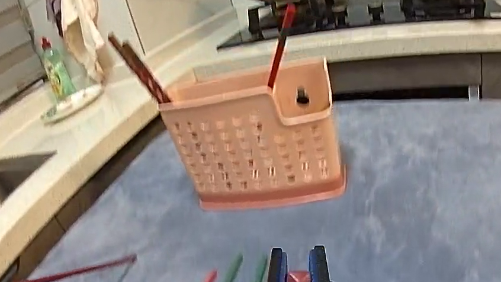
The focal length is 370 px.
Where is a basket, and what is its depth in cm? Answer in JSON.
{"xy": [253, 144], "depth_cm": 38.6}
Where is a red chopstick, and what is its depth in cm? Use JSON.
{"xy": [292, 10], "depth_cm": 33.8}
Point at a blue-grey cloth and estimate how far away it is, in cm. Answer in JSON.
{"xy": [469, 225], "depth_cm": 33.6}
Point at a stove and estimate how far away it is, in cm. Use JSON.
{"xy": [423, 3], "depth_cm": 88.0}
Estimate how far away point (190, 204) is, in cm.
46.7
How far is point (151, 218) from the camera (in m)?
0.455
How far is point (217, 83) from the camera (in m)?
0.416
